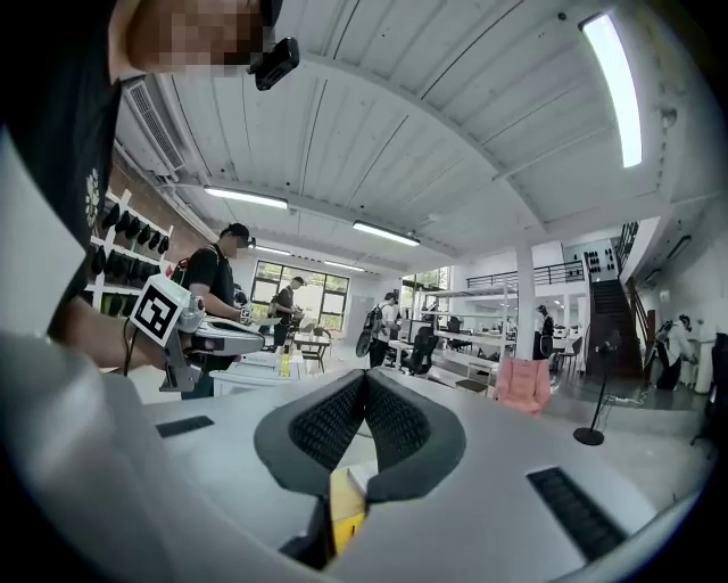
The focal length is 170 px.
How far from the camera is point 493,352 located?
141.79 inches

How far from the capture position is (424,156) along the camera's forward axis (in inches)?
59.39

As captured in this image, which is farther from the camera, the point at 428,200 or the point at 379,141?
the point at 428,200

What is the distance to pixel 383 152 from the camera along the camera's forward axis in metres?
1.552

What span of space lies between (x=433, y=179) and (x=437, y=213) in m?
0.434

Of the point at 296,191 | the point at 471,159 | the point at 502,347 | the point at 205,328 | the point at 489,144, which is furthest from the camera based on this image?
the point at 296,191

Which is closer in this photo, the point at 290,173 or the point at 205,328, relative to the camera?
the point at 205,328

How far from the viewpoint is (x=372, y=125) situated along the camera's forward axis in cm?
126.0

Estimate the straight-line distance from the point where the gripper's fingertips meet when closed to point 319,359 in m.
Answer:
3.260

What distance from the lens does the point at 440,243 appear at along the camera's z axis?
3441 millimetres

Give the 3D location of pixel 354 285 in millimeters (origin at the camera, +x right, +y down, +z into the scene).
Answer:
(-328, -28, 5321)

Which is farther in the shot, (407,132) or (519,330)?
(519,330)

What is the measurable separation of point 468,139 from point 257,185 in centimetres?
282.7

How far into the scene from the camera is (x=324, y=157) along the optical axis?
5.618 feet

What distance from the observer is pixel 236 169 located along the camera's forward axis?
72.54 inches

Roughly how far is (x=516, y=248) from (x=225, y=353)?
356.7 cm

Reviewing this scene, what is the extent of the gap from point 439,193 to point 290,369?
8.316ft

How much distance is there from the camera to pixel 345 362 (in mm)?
4030

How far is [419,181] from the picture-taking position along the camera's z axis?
1903mm

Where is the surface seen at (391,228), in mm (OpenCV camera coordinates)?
(495, -1064, 3068)

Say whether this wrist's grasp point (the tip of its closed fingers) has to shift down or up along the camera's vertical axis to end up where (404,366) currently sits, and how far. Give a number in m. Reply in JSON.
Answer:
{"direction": "down", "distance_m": 1.416}

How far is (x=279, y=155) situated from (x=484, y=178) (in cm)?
242.7

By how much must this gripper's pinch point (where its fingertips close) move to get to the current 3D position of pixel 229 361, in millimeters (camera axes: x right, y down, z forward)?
(-215, 70, 120)

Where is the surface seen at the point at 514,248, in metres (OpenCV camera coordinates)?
(2.640, -0.658, 2.452)

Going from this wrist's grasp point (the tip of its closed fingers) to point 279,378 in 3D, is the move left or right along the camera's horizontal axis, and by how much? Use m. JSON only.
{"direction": "left", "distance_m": 0.530}

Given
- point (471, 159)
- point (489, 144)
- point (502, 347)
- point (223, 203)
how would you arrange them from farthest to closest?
point (223, 203) → point (502, 347) → point (471, 159) → point (489, 144)

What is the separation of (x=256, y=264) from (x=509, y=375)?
6.343 meters
